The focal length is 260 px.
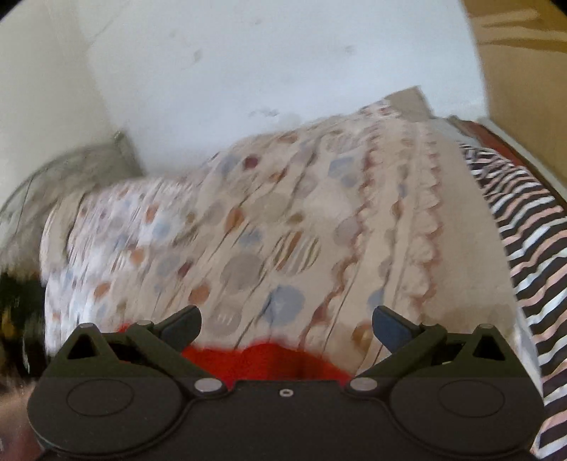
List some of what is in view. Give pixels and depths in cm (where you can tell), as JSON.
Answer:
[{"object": "garment", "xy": [269, 361]}, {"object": "bedspread", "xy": [247, 231], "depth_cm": 46.6}, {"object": "striped fabric", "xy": [524, 248]}]

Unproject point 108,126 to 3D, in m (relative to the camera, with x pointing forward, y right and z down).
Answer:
(1.531, -1.351, -0.895)

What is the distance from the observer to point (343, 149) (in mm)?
521

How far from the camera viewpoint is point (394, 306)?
0.266 meters

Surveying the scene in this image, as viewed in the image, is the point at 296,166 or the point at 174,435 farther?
the point at 296,166

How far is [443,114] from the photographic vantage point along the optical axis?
0.964 m

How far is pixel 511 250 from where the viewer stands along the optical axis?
0.951 feet

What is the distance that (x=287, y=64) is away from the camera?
3.489 feet

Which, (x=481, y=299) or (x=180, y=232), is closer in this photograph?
(x=481, y=299)

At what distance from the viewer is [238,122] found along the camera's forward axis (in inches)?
53.09

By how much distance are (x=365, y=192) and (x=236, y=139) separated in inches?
47.41

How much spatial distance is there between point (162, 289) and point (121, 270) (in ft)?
0.687

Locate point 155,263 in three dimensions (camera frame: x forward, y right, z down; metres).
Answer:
(0.552, -0.299, 0.044)

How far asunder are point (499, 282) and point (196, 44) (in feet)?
5.252

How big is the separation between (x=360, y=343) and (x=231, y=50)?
1.417 metres

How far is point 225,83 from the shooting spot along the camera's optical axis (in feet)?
3.971

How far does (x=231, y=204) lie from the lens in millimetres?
533

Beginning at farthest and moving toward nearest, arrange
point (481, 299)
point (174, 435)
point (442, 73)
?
point (442, 73), point (481, 299), point (174, 435)
